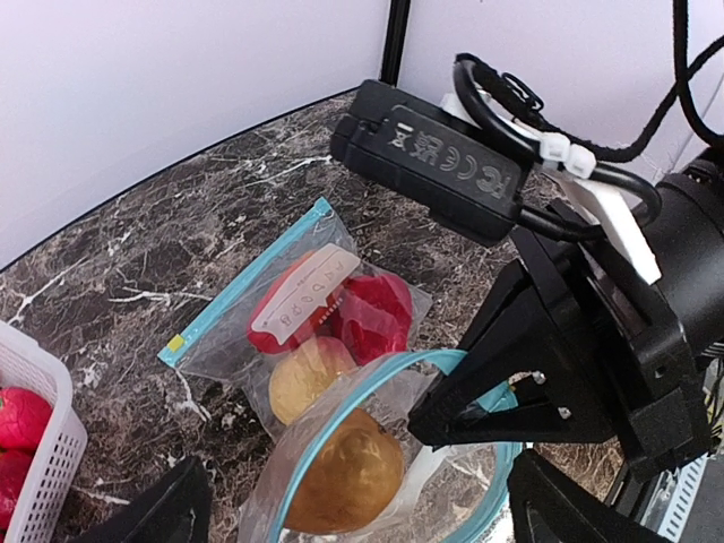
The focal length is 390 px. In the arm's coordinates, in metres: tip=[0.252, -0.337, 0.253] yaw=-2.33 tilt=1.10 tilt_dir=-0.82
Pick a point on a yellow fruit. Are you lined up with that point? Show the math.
Yellow fruit: at (306, 373)
Going straight down, the gripper lands at: (343, 502)
Error right in the image ≈ -0.021 m
Error up in the image ≈ 0.104 m
Image right, in the arm's axes = (cos(yaw), sin(yaw)) = (cos(-2.33), sin(-2.33)) = (-0.688, -0.725)
Image up, in the arm's axes = (-sin(yaw), cos(yaw)) = (0.725, -0.688)
Move = error right × image right + error up × image up = -0.021 × (-0.688, -0.725) + 0.104 × (0.725, -0.688) = (0.090, -0.056) m
Target = tip + move = (0.252, -0.337) + (0.090, -0.056) = (0.342, -0.393) m
Distance to move = √(0.090² + (-0.056)²) = 0.106 m
Lined up (within 0.02 m)? 0.106 ≥ 0.02, so no
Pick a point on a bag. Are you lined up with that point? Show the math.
Bag: at (450, 497)
Going straight down, the gripper lands at: (343, 502)
Error right in the image ≈ 0.107 m
Error up in the image ≈ 0.016 m
Image right, in the arm's axes = (cos(yaw), sin(yaw)) = (cos(-2.33), sin(-2.33)) = (-0.688, -0.725)
Image up, in the arm's axes = (-sin(yaw), cos(yaw)) = (0.725, -0.688)
Move = error right × image right + error up × image up = 0.107 × (-0.688, -0.725) + 0.016 × (0.725, -0.688) = (-0.062, -0.089) m
Target = tip + move = (0.252, -0.337) + (-0.062, -0.089) = (0.190, -0.426) m
Distance to move = √((-0.062)² + (-0.089)²) = 0.108 m
Lined up (within 0.02 m)? 0.108 ≥ 0.02, so no
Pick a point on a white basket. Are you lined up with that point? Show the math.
White basket: at (31, 368)
Going straight down, the gripper lands at: (343, 502)
Error right in the image ≈ -0.259 m
Error up in the image ≈ 0.077 m
Image right, in the arm's axes = (cos(yaw), sin(yaw)) = (cos(-2.33), sin(-2.33)) = (-0.688, -0.725)
Image up, in the arm's axes = (-sin(yaw), cos(yaw)) = (0.725, -0.688)
Move = error right × image right + error up × image up = -0.259 × (-0.688, -0.725) + 0.077 × (0.725, -0.688) = (0.234, 0.135) m
Target = tip + move = (0.252, -0.337) + (0.234, 0.135) = (0.486, -0.202) m
Distance to move = √(0.234² + 0.135²) = 0.270 m
Lined up (within 0.02 m)? 0.270 ≥ 0.02, so no
